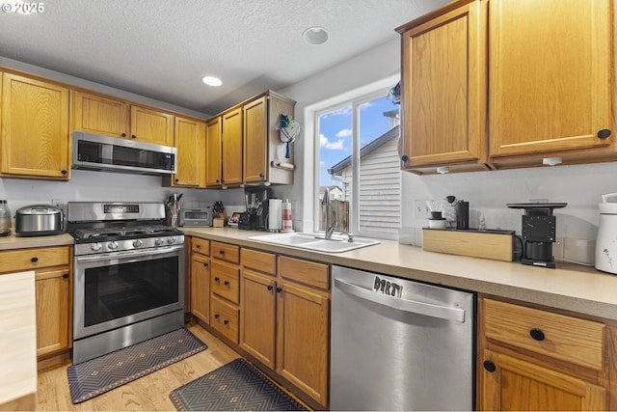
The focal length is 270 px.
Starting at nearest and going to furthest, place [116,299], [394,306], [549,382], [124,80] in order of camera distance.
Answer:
[549,382] → [394,306] → [116,299] → [124,80]

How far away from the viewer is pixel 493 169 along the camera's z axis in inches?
57.9

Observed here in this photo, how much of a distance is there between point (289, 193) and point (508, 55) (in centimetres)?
194

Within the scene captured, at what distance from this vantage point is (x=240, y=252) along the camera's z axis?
2027mm

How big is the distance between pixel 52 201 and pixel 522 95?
351 centimetres

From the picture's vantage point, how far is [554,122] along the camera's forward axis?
1116mm

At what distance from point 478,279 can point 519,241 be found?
651mm

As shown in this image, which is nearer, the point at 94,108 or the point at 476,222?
the point at 476,222

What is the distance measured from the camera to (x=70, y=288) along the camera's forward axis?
2.01 m

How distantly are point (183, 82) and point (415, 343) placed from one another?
289cm

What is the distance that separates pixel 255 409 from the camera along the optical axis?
156 cm

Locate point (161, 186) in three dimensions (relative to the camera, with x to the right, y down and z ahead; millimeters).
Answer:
(-1675, -220, 3082)

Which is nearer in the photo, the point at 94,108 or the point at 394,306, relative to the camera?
the point at 394,306

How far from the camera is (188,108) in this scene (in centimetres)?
339

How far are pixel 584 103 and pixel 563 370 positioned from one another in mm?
975

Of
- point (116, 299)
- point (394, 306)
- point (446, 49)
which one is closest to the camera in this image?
point (394, 306)

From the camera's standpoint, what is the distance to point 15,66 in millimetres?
2271

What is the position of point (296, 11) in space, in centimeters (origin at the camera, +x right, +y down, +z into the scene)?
(-8, -121, 169)

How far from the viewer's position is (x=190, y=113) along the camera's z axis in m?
3.43

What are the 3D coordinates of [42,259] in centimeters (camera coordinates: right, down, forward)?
(-187, 37, 190)

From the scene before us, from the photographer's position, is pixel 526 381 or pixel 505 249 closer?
pixel 526 381

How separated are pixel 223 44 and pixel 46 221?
6.34ft

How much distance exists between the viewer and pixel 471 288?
3.25 feet
